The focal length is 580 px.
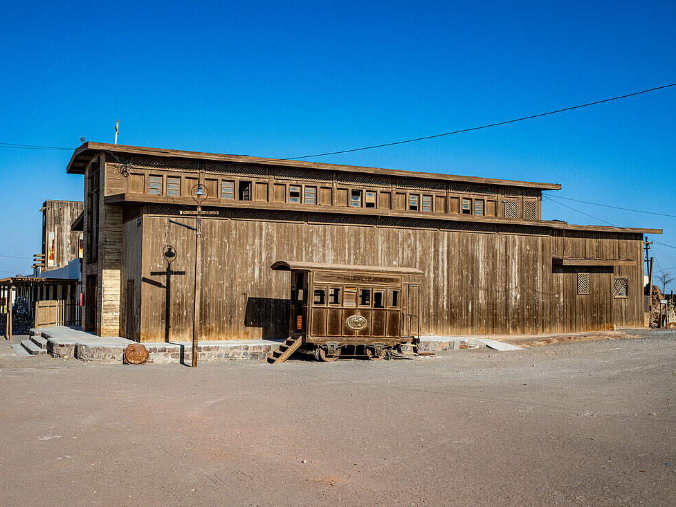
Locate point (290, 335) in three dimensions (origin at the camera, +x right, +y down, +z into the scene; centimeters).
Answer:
(-157, 275, 1952)

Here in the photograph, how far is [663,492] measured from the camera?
6.33 m

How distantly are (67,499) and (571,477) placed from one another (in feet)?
18.4

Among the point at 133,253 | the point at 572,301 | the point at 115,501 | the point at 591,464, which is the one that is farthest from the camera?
the point at 572,301

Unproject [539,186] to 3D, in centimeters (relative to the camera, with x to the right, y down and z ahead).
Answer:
(992, -331, 2861)

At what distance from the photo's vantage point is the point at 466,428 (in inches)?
366

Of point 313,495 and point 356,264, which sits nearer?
point 313,495

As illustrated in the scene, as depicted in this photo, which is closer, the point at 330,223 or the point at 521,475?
the point at 521,475

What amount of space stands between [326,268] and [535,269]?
454 inches

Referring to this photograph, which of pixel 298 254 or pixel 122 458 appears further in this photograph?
pixel 298 254

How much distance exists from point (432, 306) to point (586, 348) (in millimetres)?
5986

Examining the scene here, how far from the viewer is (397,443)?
27.6 feet

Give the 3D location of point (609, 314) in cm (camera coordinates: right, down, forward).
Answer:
(1285, 288, 2747)

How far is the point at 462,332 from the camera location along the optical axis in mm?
24233

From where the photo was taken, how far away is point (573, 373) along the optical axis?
1544 cm

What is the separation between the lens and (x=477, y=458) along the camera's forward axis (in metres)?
7.66

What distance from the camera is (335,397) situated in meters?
12.1

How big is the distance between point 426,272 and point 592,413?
13.7 m

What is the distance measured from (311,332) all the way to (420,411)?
8291 millimetres

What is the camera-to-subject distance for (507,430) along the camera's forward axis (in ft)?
29.9

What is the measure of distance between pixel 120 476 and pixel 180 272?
1402cm

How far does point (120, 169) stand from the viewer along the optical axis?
2229 cm

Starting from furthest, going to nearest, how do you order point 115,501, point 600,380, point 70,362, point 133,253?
point 133,253, point 70,362, point 600,380, point 115,501
